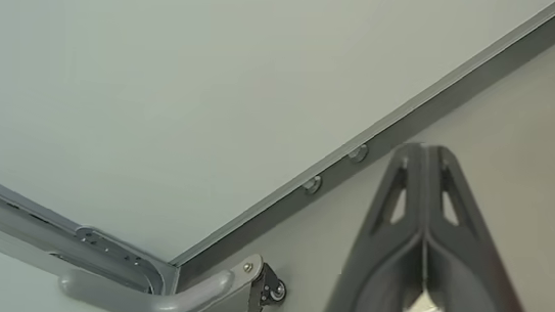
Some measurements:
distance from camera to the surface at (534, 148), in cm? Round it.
61 centimetres or so.
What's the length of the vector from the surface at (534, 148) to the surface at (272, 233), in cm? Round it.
51 centimetres or so.
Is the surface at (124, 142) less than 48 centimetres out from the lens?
No.
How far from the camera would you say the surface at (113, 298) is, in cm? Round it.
About 84 centimetres from the camera.
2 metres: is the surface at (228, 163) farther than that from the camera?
No.
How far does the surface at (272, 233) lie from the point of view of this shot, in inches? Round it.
Its depth is about 37 inches.
